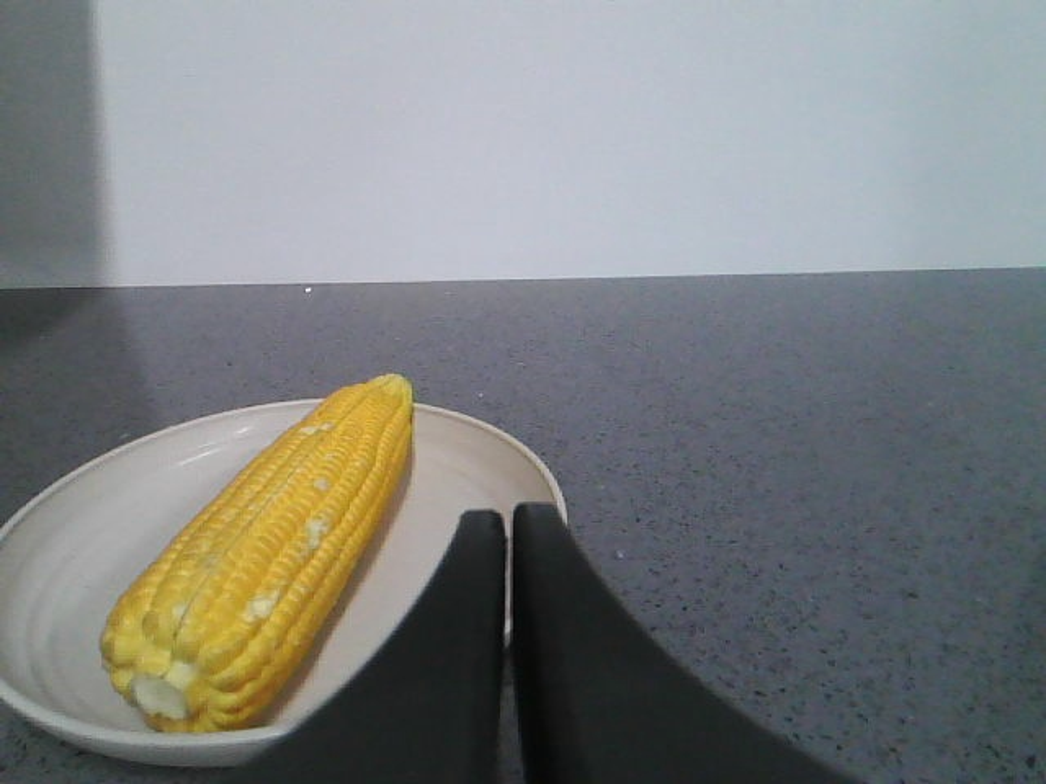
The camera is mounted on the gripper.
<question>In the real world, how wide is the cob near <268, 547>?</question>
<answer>0.055 m</answer>
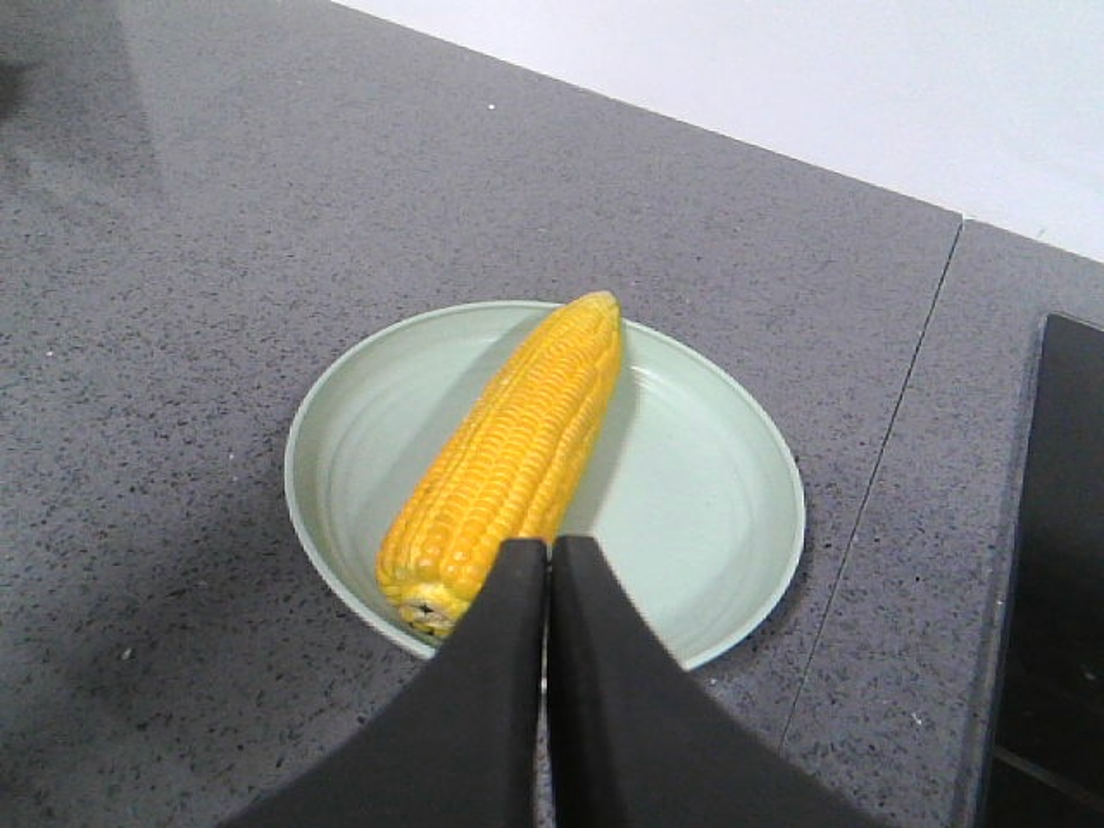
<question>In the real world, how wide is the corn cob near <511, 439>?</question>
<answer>0.048 m</answer>
